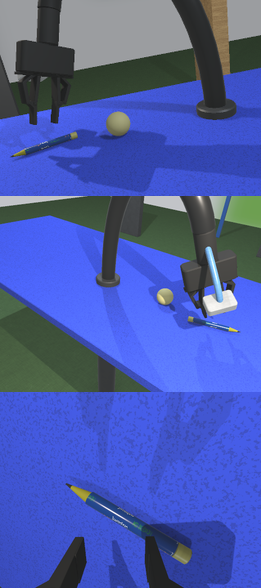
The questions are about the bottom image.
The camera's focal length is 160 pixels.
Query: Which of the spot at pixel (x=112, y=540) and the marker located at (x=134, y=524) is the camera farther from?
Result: The spot at pixel (x=112, y=540)
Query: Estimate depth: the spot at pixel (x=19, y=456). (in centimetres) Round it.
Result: 20 centimetres
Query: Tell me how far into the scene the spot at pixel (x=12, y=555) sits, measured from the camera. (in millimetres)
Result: 299 millimetres
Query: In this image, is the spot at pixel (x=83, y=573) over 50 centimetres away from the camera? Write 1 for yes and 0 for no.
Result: 0
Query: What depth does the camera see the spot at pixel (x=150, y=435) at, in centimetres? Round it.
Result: 13 centimetres
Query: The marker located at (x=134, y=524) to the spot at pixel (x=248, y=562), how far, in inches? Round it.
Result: 4 inches
